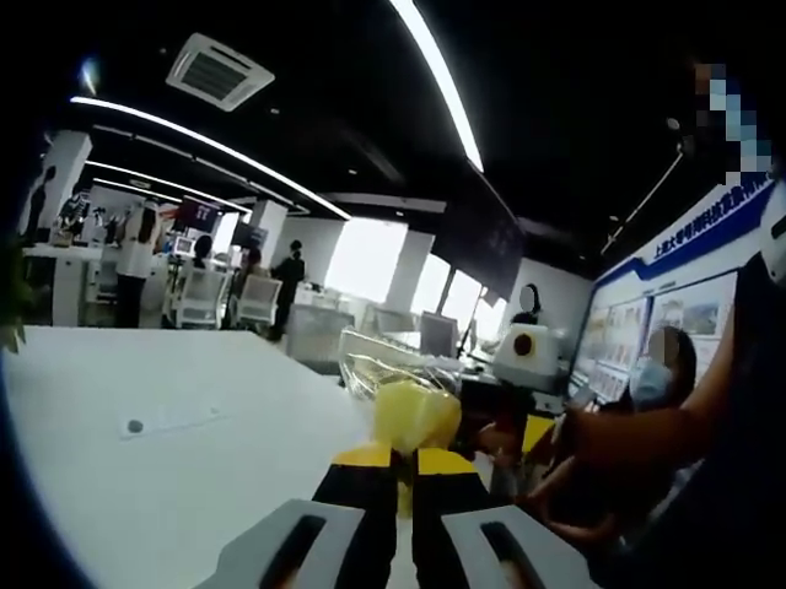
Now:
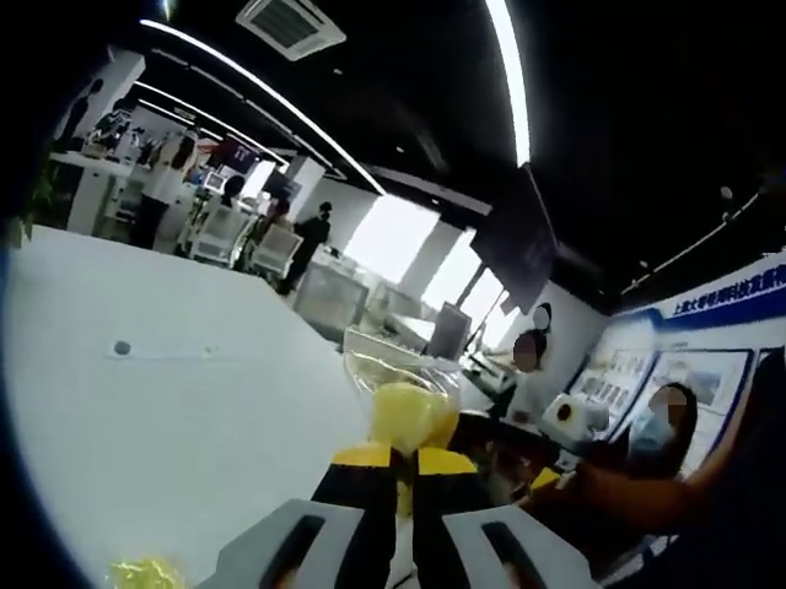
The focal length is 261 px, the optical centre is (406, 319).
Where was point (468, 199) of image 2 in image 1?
[432, 203]
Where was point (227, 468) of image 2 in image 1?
[253, 511]
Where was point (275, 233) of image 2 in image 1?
[254, 283]
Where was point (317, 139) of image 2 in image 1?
[272, 181]
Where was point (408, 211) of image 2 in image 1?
[377, 229]
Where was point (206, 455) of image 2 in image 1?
[232, 504]
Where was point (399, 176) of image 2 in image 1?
[359, 197]
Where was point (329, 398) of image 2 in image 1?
[336, 429]
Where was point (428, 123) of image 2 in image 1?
[373, 140]
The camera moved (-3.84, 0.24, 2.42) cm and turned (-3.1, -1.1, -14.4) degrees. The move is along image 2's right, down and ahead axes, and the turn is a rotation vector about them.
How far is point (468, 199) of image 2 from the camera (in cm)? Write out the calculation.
In image 1: (432, 203)
Lens distortion: too large to triangulate
Estimated depth ≈ 337.4 cm
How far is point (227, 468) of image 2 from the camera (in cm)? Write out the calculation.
In image 1: (253, 511)
Lens distortion: too large to triangulate
Estimated depth ≈ 24.7 cm
